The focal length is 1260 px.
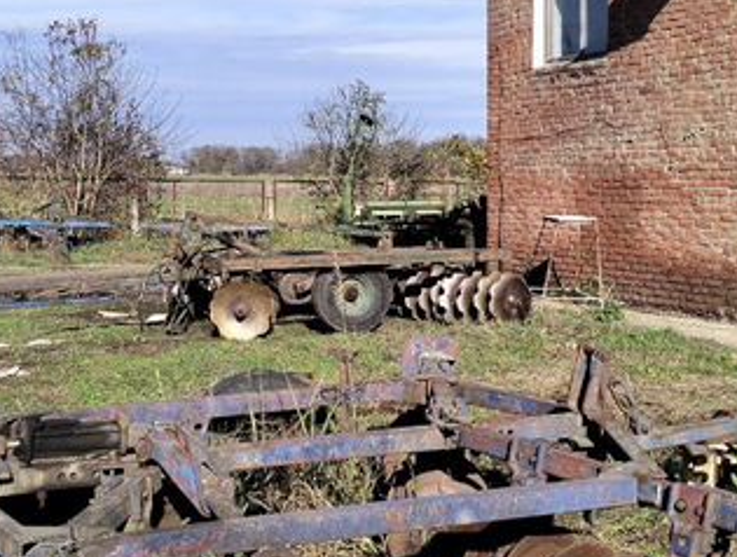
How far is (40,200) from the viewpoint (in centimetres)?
2954

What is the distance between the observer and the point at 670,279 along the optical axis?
42.2 ft

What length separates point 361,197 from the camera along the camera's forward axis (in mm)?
29010

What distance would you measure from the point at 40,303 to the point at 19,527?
12.7m

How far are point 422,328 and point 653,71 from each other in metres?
3.51

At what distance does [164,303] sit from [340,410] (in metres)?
9.30

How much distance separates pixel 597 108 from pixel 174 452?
10542 millimetres

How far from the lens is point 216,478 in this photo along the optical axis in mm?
3944

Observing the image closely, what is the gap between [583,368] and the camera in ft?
15.2

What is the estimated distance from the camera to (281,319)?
12.7 m

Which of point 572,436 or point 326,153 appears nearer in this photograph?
point 572,436

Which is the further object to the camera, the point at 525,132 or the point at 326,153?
the point at 326,153

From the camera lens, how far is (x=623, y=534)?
528 centimetres

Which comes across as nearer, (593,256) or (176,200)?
(593,256)

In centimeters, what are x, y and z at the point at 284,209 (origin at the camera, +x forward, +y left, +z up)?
(3134, 209, 171)

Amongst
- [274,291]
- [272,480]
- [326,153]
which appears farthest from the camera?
[326,153]

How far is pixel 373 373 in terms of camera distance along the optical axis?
31.7 feet

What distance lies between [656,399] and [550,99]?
6715 mm

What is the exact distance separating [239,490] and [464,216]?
12.6m

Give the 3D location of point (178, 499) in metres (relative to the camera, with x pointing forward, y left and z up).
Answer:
(4.35, 0.65, -0.76)

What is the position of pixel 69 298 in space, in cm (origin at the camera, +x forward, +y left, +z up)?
(1585, 376, -25)

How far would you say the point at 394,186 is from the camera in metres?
29.1

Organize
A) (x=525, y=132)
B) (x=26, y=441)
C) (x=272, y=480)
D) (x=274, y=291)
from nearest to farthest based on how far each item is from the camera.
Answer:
1. (x=26, y=441)
2. (x=272, y=480)
3. (x=274, y=291)
4. (x=525, y=132)
